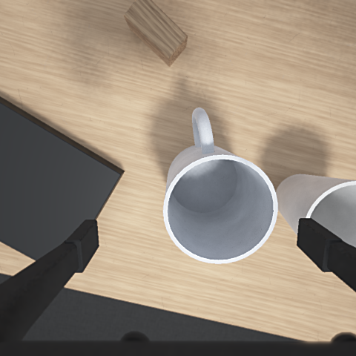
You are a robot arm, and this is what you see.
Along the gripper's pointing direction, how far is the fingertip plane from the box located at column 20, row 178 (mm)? Approx. 151 millimetres.
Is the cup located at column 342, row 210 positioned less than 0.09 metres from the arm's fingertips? No.
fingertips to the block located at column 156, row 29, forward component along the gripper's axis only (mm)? Approx. 138 millimetres.
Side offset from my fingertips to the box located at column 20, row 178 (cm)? Left: 17.9 centimetres.
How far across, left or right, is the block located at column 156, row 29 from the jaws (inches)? Left: 1.1 inches.
